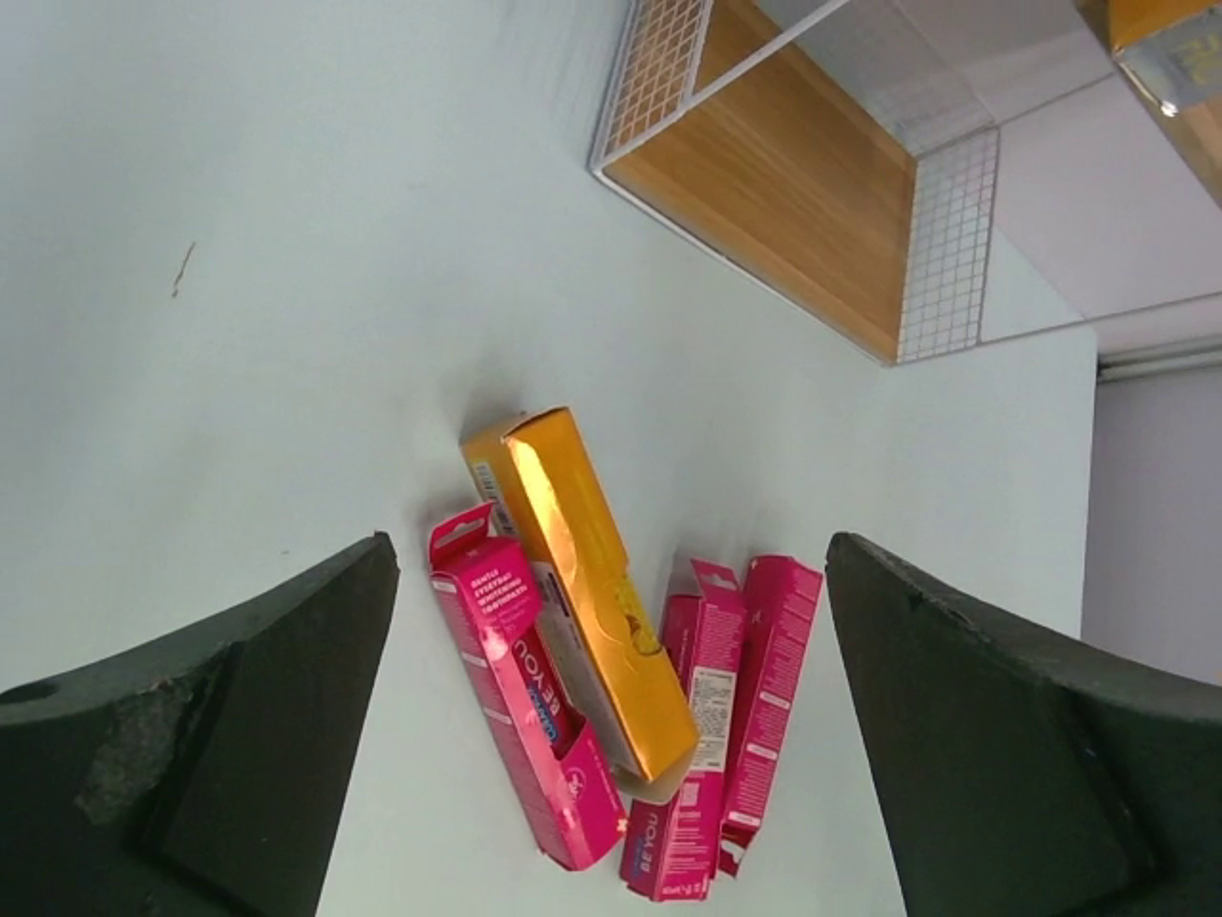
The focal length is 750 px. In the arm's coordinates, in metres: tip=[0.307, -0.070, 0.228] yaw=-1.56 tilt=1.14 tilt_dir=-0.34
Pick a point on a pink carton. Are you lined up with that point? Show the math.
Pink carton: pixel (485, 587)
Where the gripper would land, going straight down: (316, 563)
Offset right in the picture ≈ 0.065 m
Offset up in the picture ≈ -0.011 m
Picture right, in the arm's axes = (cos(yaw), sin(yaw)) = (cos(-1.56), sin(-1.56)) = (0.011, -1.000)
Picture up, in the arm's axes = (-sin(yaw), cos(yaw)) = (1.000, 0.011)
Move = offset right × picture right + offset up × picture up = 0.065 × (0.011, -1.000) + (-0.011) × (1.000, 0.011) = (-0.010, -0.065) m
Target = tip + move = (0.307, -0.070) + (-0.010, -0.065) = (0.297, -0.135) m
Length of the move = √((-0.010)² + (-0.065)²) = 0.066 m
Lined up (within 0.02 m)? 0.066 ≥ 0.02, so no
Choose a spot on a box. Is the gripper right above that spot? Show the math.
Box: pixel (783, 591)
Where the gripper would land, going straight down: (316, 563)
Offset right in the picture ≈ 0.265 m
Offset up in the picture ≈ -0.017 m
Picture right, in the arm's axes = (cos(yaw), sin(yaw)) = (cos(-1.56), sin(-1.56)) = (0.011, -1.000)
Picture up, in the arm's axes = (-sin(yaw), cos(yaw)) = (1.000, 0.011)
Move = offset right × picture right + offset up × picture up = 0.265 × (0.011, -1.000) + (-0.017) × (1.000, 0.011) = (-0.014, -0.265) m
Target = tip + move = (0.307, -0.070) + (-0.014, -0.265) = (0.293, -0.335) m
Length of the move = √((-0.014)² + (-0.265)²) = 0.265 m
Lined up (within 0.02 m)? 0.265 ≥ 0.02, so no
